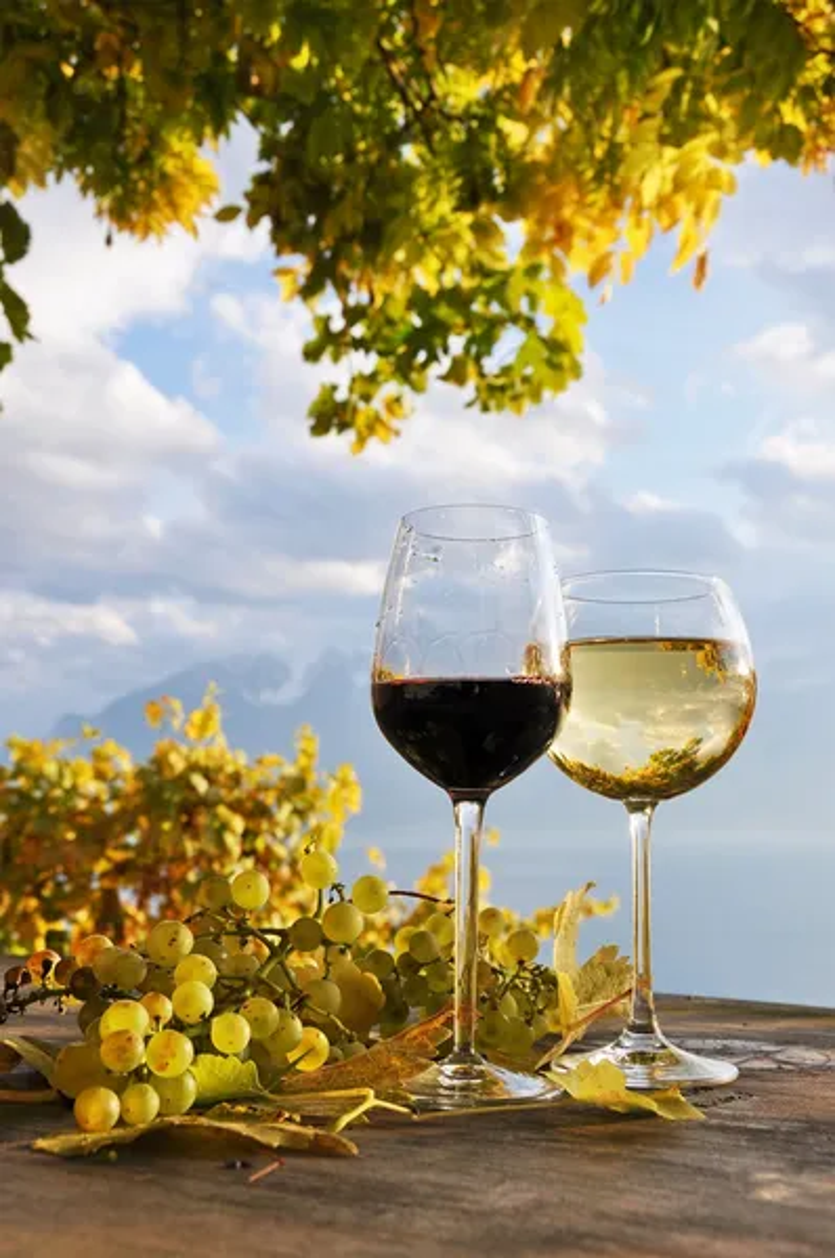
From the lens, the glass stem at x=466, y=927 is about 80.1 cm away.
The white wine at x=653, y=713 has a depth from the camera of 88.9 cm.
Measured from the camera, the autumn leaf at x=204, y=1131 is 69.9 cm away.
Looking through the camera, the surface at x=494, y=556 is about 82.9 cm away.
